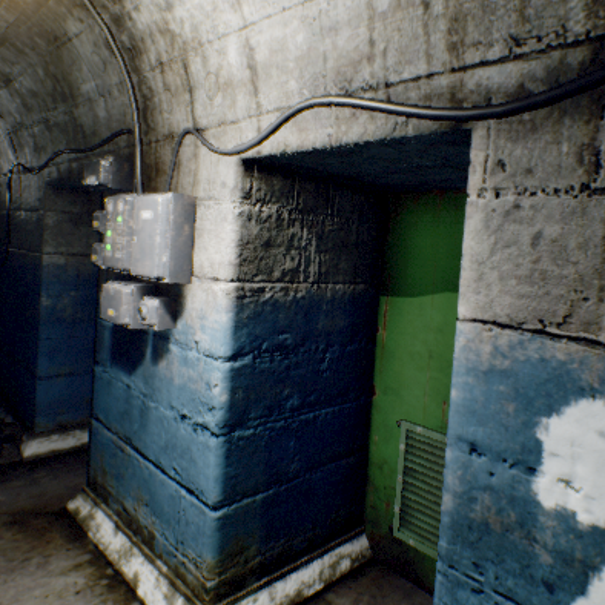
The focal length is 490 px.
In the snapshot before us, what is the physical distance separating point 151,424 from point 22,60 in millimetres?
2536

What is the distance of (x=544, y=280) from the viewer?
3.74ft

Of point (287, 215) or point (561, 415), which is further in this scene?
point (287, 215)

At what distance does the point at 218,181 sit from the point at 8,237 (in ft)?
10.6

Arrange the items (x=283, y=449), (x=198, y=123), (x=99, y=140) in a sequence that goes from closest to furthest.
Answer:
(x=198, y=123), (x=283, y=449), (x=99, y=140)

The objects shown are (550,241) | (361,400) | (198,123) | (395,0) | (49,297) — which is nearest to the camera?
(550,241)

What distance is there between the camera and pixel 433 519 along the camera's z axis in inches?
102

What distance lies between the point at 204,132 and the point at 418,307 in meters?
1.39

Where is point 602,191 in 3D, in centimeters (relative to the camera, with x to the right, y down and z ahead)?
(66, -25, 104)

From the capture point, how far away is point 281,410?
7.92 feet

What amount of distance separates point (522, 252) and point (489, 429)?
1.50 feet

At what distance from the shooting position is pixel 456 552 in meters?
1.34

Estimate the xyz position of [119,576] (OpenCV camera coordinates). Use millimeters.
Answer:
(-946, 1412, 2707)

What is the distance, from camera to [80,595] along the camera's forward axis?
2.56 metres

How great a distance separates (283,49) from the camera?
1.72m

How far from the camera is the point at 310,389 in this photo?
2533 mm

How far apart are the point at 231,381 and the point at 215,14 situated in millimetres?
1509

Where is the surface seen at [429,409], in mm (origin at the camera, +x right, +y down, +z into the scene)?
(673, 554, 2599)

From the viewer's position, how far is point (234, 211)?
208 centimetres

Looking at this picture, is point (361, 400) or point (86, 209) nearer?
point (361, 400)

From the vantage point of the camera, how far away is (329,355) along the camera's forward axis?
260 centimetres

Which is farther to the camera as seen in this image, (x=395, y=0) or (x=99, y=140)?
(x=99, y=140)

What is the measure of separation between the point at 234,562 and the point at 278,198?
1669 millimetres
